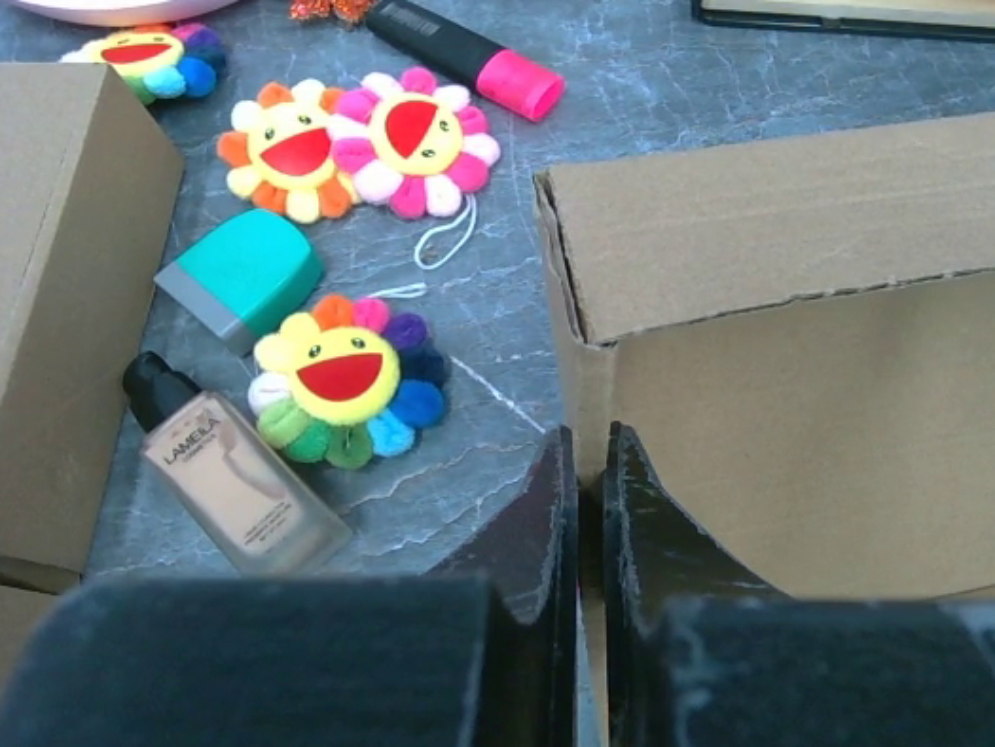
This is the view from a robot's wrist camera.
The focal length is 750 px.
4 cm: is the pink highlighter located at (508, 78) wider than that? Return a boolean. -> false
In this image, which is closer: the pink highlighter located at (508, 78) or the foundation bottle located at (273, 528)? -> the foundation bottle
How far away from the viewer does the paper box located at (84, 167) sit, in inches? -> 10.2 in
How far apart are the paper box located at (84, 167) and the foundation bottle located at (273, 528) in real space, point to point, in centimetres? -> 14.6 cm
